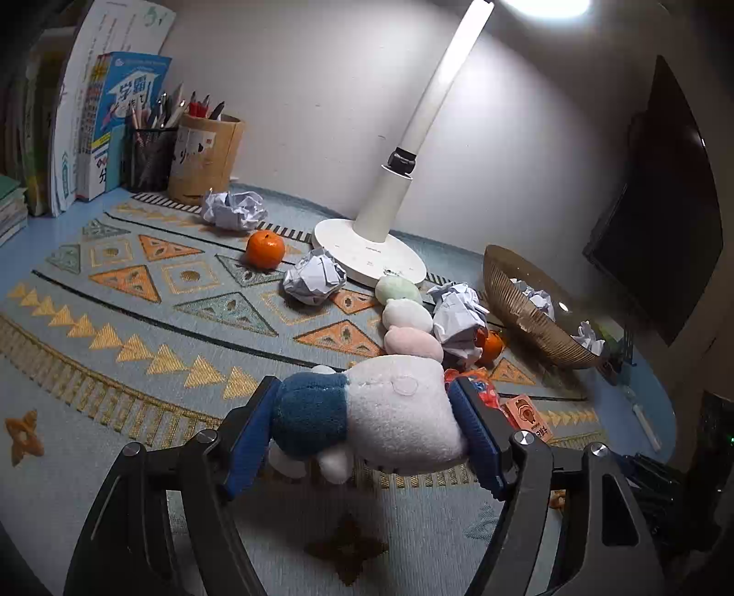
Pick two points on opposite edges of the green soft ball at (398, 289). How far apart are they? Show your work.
Actual size ≈ 4.4 cm
Endpoints: (374, 290), (417, 289)
Apparent size = √((417 − 374)² + (290 − 289)²) = 43 px
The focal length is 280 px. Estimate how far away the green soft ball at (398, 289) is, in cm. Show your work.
Depth = focal length × actual size ÷ apparent size = 280 × 4.4 ÷ 43 = 28.7 cm
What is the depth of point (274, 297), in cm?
23.9
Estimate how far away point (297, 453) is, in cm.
9.7
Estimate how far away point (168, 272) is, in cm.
20.5
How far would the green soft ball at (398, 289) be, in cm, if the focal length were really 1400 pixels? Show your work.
Depth = focal length × actual size ÷ apparent size = 1400 × 4.4 ÷ 43 = 143.3 cm
